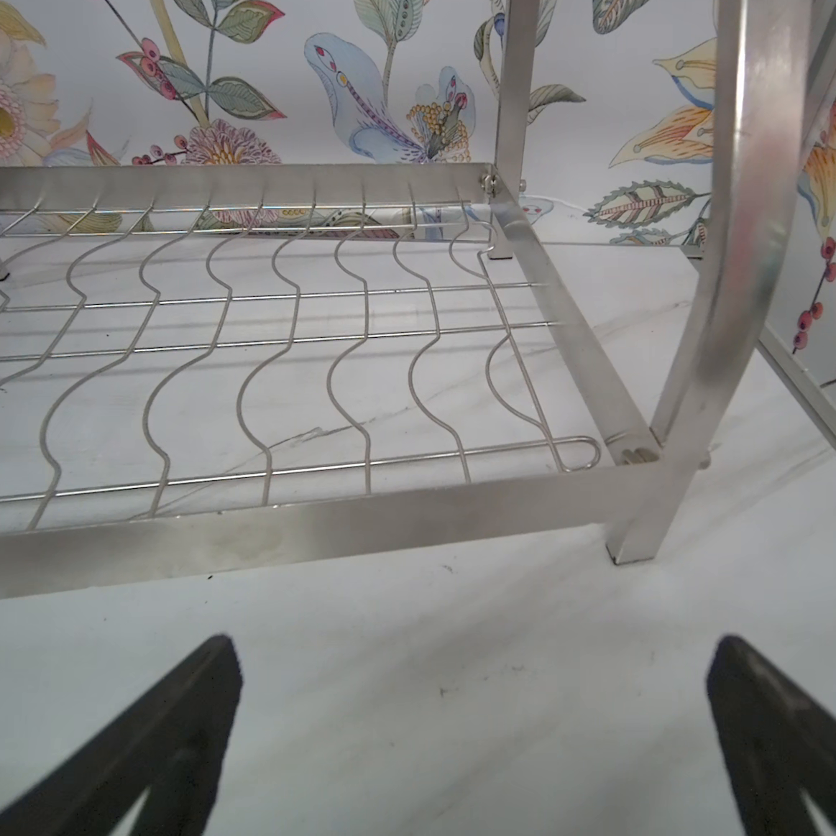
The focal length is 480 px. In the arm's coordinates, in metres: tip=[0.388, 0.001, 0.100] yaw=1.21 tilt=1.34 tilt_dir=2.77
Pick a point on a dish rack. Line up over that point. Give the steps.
Dish rack: pixel (116, 364)
Going straight down, the gripper lands at: (451, 793)
Error right in the picture ≈ -0.192 m
Error up in the picture ≈ 0.177 m
Picture right, in the arm's axes = (cos(yaw), sin(yaw)) = (cos(1.21), sin(1.21)) = (0.353, 0.936)
Picture up, in the arm's axes = (-sin(yaw), cos(yaw)) = (-0.936, 0.353)
Move = error right × picture right + error up × picture up = -0.192 × (0.353, 0.936) + 0.177 × (-0.936, 0.353) = (-0.233, -0.117) m
Goal = tip + move = (0.388, 0.001) + (-0.233, -0.117) = (0.155, -0.116) m
Distance to move = √((-0.233)² + (-0.117)²) = 0.261 m
Already lined up (within 0.02 m)? 0.261 ≥ 0.02, so no
